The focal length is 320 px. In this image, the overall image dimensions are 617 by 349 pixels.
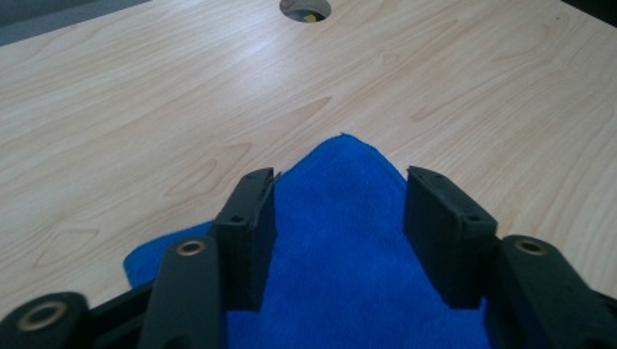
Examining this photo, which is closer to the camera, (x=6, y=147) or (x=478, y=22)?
(x=6, y=147)

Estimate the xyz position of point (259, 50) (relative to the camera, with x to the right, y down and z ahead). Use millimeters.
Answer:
(-41, -103, 260)

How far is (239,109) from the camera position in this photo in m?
0.224

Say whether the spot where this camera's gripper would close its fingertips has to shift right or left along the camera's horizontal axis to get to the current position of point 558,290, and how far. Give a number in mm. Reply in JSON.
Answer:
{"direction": "right", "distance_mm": 35}

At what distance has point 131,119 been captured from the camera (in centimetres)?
21.2

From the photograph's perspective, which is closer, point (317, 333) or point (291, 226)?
point (317, 333)

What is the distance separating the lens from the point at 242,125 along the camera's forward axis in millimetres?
217

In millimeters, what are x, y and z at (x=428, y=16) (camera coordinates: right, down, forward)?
(117, -155, 308)

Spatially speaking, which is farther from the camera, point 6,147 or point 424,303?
point 6,147

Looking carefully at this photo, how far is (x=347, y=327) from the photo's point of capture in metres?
0.152

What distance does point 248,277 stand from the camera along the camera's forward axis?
74 millimetres

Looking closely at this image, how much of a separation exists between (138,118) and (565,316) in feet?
0.766

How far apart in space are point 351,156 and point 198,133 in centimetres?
10.3

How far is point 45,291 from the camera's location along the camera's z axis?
0.153 metres

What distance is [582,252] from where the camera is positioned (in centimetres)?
18.8

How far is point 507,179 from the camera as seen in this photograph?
21.1cm

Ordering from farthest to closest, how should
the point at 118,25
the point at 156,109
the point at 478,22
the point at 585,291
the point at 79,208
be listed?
the point at 478,22, the point at 118,25, the point at 156,109, the point at 79,208, the point at 585,291

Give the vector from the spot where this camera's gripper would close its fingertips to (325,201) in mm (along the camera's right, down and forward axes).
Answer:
(0, 8, 68)

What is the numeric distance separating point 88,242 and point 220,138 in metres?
0.094

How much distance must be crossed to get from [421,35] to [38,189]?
0.313 metres

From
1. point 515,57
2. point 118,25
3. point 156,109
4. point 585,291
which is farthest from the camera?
point 515,57

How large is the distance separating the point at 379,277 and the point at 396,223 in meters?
0.031

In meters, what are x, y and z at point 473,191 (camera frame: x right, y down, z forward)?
(0.106, 0.011, 0.204)

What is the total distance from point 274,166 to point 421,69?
15.7cm

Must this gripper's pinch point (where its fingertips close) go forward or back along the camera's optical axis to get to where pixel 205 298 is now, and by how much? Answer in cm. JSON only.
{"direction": "back", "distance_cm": 5.8}

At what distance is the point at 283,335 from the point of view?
149 mm

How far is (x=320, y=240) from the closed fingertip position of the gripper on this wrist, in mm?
68
